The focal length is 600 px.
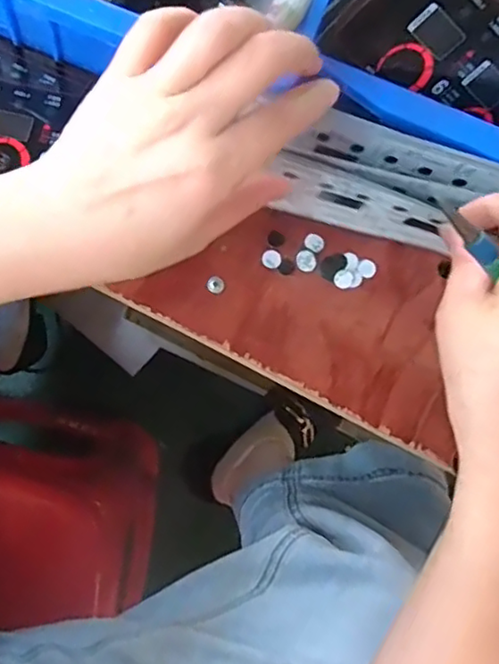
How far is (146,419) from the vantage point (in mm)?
1152

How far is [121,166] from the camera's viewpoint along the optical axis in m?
0.225

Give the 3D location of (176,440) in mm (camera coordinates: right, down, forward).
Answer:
(-140, 190, 1125)

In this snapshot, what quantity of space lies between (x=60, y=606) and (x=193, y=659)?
0.181 m

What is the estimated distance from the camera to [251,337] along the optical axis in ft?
1.202

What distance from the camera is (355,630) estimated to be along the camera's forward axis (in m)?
0.363

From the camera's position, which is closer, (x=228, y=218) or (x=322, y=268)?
(x=228, y=218)

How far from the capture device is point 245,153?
22.9cm

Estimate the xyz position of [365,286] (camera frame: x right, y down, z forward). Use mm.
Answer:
(68, -30, 383)

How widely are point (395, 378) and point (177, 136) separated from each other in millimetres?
216

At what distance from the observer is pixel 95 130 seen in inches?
9.04

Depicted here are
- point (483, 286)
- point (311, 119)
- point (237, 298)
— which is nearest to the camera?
point (311, 119)

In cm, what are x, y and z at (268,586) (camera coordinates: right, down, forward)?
(0.8, 15.9, 41.9)

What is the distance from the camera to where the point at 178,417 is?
1.137 m

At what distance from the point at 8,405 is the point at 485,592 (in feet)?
2.926

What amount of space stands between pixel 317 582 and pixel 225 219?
245 mm

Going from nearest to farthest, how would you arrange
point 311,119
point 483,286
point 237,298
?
point 311,119, point 483,286, point 237,298

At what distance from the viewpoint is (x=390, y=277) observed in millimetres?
386

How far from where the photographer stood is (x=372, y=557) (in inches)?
15.07

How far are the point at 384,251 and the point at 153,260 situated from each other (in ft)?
0.618

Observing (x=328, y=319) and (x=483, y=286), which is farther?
(x=328, y=319)

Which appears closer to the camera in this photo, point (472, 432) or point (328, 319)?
point (472, 432)

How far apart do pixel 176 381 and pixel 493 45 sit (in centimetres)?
91.1
